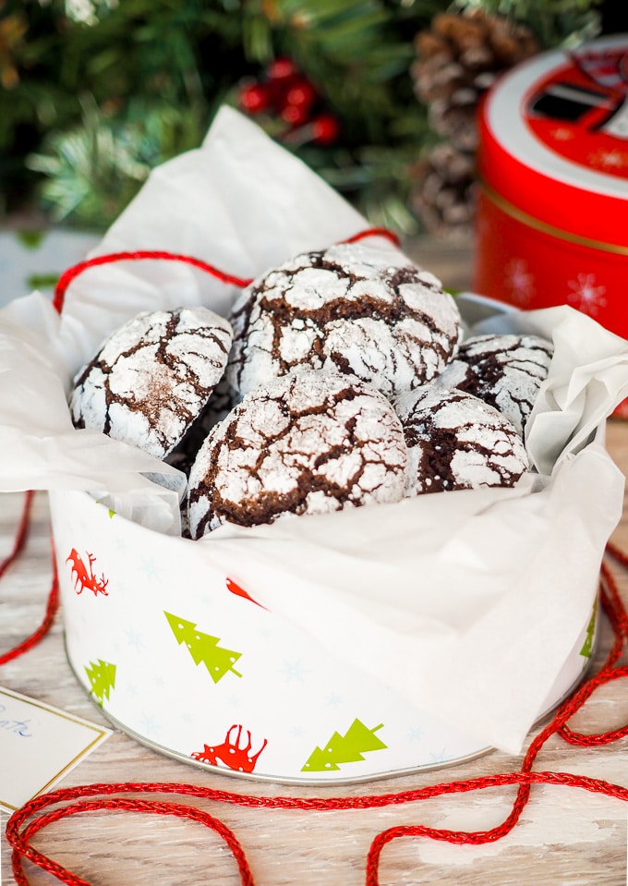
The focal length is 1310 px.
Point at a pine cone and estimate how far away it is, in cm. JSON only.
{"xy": [456, 105], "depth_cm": 63.5}
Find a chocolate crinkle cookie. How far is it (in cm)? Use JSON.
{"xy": [345, 321], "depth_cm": 42.4}
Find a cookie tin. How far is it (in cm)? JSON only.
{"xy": [235, 661], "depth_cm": 37.7}
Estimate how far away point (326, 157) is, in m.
0.68
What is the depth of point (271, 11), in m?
0.58
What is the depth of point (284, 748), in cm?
39.2
